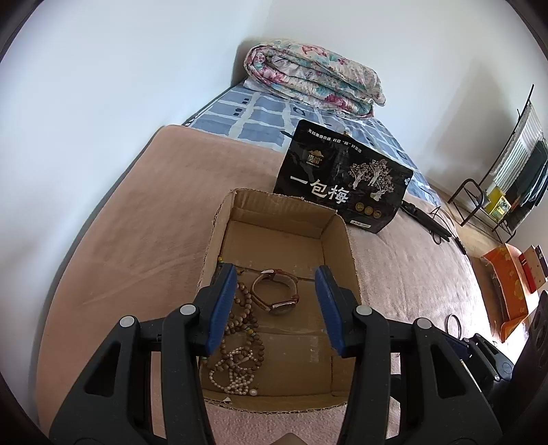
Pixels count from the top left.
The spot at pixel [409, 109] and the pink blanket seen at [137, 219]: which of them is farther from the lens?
the spot at pixel [409, 109]
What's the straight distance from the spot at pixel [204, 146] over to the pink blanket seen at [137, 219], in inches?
about 9.0 inches
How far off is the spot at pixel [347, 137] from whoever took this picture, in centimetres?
about 31.6 centimetres
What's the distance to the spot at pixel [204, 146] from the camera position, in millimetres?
about 427 millimetres
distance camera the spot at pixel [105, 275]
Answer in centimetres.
about 20.0 centimetres
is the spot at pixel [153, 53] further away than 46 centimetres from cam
no
